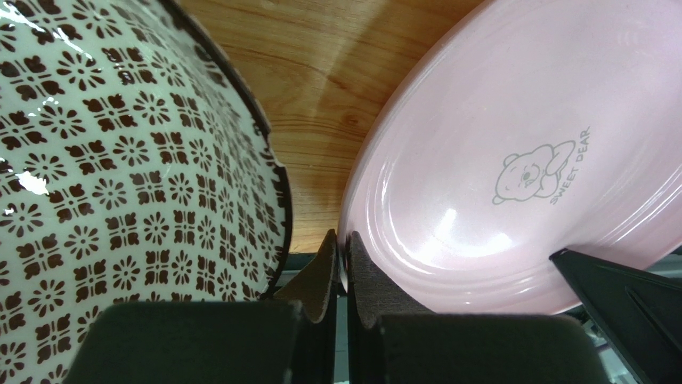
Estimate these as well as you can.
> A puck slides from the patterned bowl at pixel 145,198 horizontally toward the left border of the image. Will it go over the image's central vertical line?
No
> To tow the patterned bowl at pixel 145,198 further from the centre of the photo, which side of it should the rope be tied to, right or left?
Left
